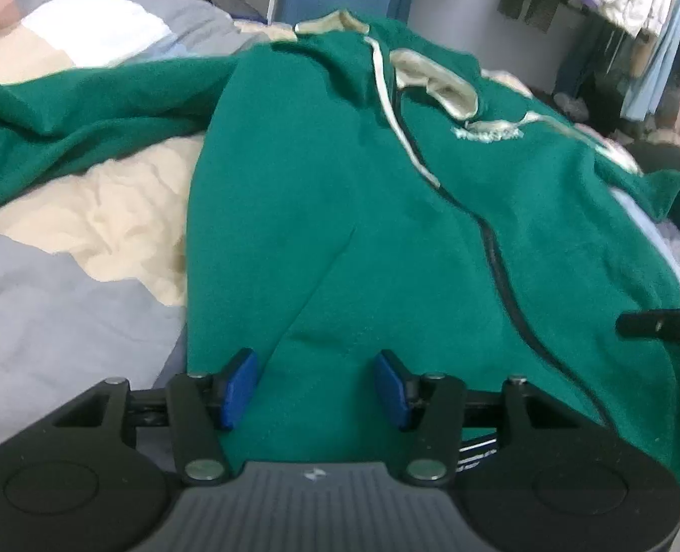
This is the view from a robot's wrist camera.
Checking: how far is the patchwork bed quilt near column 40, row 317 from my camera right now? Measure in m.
0.156
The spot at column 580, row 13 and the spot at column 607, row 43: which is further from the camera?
spot at column 580, row 13
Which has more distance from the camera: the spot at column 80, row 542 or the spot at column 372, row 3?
spot at column 372, row 3
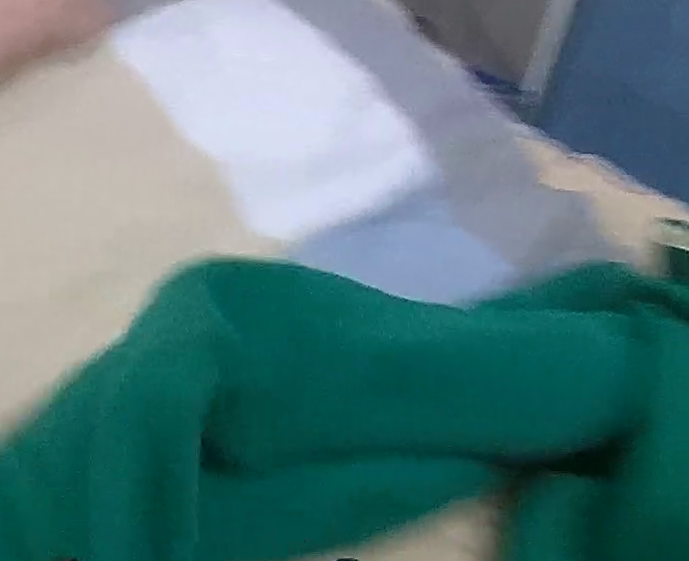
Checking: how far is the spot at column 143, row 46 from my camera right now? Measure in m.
0.455
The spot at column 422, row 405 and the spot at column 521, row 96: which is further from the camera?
spot at column 521, row 96
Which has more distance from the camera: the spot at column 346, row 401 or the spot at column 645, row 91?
spot at column 645, row 91
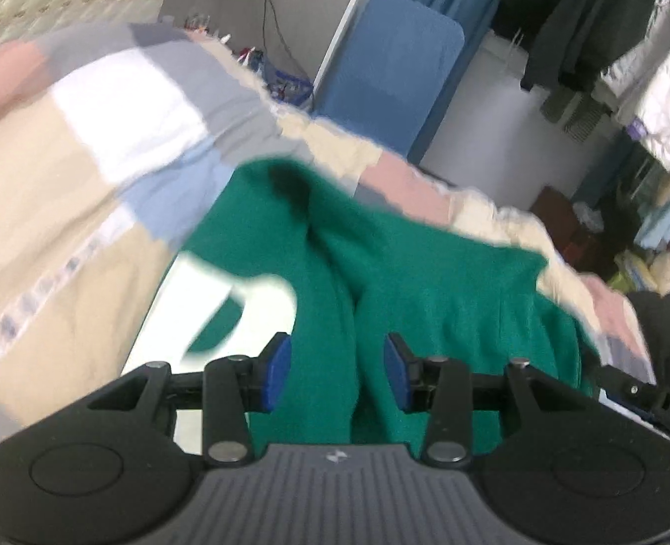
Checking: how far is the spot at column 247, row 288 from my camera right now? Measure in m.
0.307
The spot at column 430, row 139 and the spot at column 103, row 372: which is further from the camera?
spot at column 430, row 139
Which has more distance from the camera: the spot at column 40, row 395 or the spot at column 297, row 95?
spot at column 297, row 95
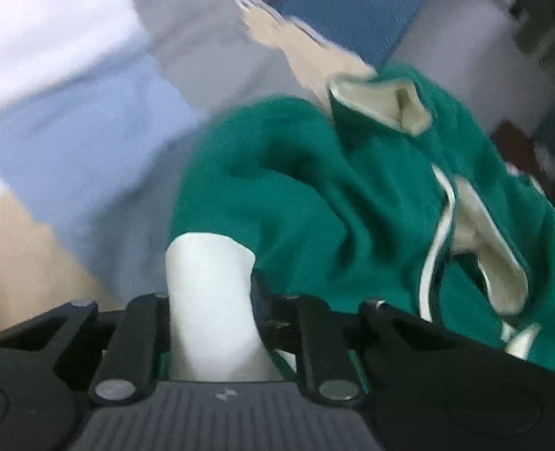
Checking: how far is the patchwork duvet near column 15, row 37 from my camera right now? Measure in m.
0.172
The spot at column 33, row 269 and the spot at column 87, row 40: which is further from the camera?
spot at column 87, row 40
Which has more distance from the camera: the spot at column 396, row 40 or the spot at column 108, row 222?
spot at column 396, row 40
